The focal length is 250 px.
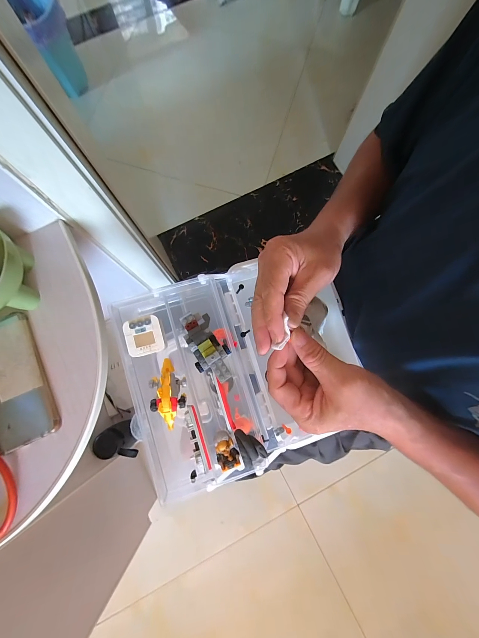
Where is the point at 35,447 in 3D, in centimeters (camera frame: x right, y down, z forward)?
(-26.0, 16.3, 32.5)

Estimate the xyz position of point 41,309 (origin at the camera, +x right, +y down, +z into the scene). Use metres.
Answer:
(-0.275, -0.013, 0.355)

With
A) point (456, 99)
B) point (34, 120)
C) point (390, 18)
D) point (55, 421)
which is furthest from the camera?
point (390, 18)

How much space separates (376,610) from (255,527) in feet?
1.47

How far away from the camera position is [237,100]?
1201 mm

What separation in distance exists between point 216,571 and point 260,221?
1173mm

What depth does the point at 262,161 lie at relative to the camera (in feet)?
5.03

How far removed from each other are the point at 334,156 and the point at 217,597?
1.54m

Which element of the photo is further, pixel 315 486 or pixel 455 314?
pixel 315 486

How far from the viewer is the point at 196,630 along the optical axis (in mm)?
781

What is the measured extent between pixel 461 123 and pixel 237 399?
1.139 ft

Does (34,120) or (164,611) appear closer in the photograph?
(34,120)

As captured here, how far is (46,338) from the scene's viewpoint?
346 mm

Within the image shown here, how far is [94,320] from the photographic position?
0.35 metres

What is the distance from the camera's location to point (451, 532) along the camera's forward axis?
812 millimetres

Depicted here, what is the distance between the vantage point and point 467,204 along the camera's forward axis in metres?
0.19

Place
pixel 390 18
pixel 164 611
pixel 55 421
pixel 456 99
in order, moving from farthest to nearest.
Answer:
1. pixel 390 18
2. pixel 164 611
3. pixel 55 421
4. pixel 456 99

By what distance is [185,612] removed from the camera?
2.543ft

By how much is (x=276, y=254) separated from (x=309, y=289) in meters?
0.05

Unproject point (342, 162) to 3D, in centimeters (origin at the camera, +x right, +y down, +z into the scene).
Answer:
(35.6, -54.3, 88.4)

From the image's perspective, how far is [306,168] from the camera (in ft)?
3.18

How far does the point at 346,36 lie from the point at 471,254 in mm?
1408

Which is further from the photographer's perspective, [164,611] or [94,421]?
[164,611]
